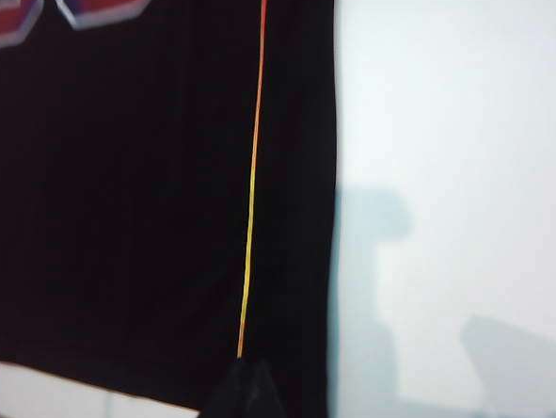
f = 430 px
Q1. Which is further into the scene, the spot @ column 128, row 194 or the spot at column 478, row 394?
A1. the spot @ column 128, row 194

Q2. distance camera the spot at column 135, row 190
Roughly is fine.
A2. 10 inches

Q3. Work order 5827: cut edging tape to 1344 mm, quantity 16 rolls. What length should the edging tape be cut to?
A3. 1344 mm

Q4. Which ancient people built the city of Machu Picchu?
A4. Machu Picchu was built by the Inca.

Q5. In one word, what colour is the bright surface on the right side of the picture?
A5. White

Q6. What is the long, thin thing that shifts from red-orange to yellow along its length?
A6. It is a thin coloured line or strip running down the dark material.

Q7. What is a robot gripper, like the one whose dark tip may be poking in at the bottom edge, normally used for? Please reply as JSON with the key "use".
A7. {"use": "grasping and holding objects"}

